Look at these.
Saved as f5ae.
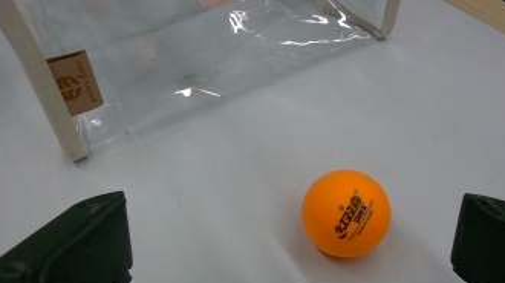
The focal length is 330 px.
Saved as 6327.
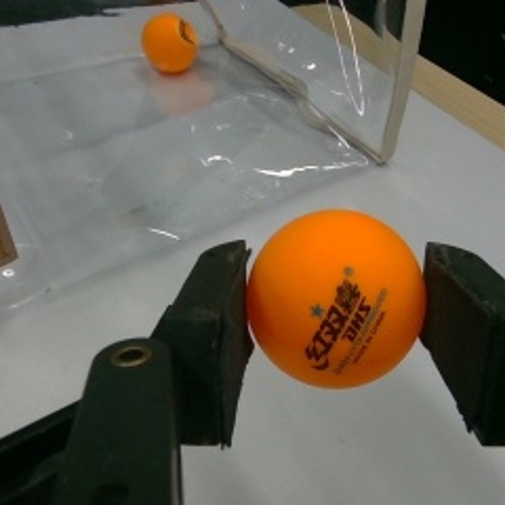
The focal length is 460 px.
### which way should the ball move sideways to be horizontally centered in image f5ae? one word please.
left

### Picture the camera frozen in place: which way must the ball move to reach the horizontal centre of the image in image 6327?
left

